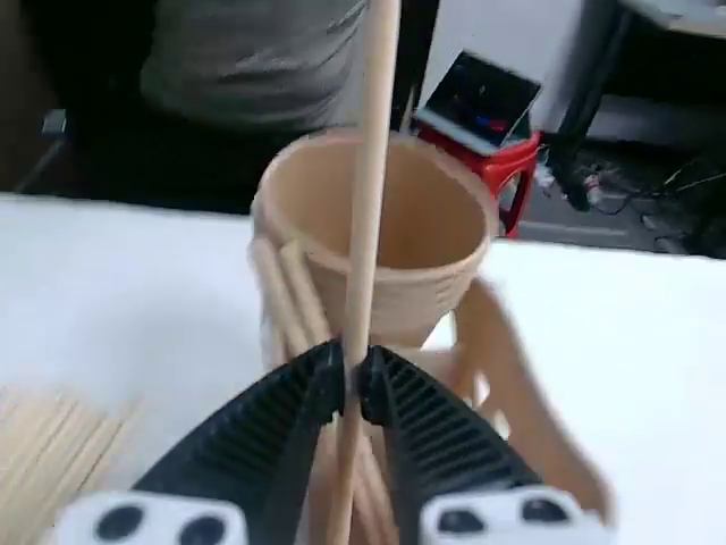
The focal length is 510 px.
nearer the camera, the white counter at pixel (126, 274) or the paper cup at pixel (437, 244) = paper cup
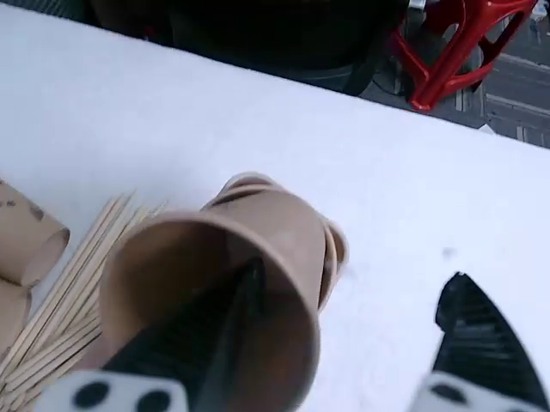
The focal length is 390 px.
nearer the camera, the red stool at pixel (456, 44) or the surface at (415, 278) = surface at (415, 278)
